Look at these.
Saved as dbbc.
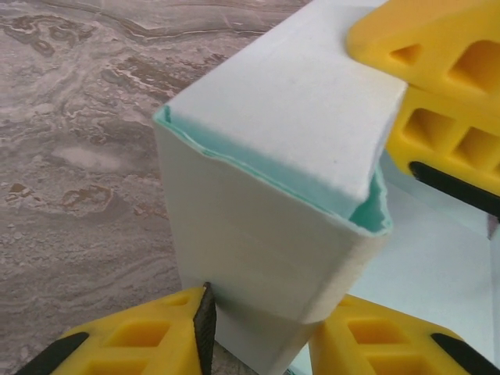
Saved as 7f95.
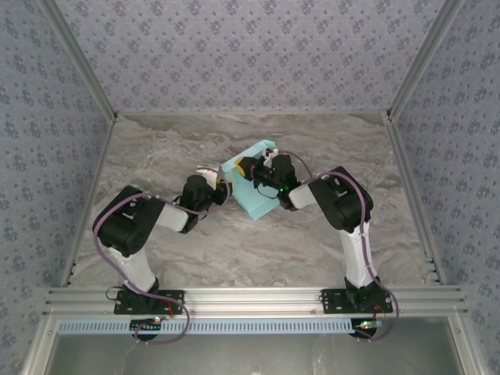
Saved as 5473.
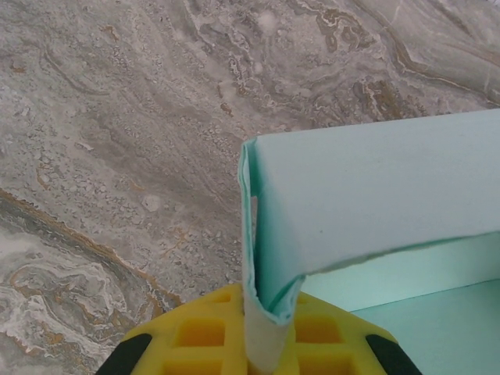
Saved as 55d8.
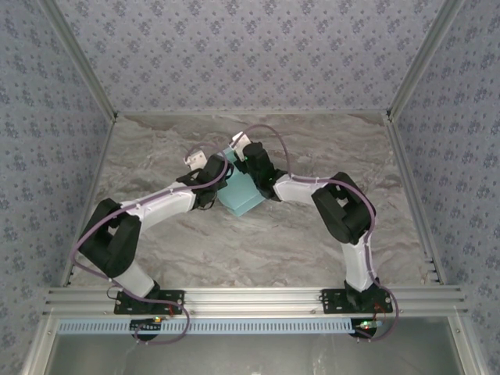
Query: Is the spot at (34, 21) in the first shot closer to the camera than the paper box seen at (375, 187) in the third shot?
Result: no
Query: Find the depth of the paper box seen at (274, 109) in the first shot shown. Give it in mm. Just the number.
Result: 60
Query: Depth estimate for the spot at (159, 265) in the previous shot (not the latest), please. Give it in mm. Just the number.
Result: 177
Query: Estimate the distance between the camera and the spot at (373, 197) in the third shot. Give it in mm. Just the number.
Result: 70
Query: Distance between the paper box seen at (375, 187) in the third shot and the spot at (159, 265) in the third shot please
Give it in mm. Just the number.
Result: 140
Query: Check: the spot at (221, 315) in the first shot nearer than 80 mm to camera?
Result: no
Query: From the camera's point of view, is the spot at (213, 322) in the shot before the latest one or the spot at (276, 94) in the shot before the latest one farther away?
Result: spot at (276, 94) in the shot before the latest one
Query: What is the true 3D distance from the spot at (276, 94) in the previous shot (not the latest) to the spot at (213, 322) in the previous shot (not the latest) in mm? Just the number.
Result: 190
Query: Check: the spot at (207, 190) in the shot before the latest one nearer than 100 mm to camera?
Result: no
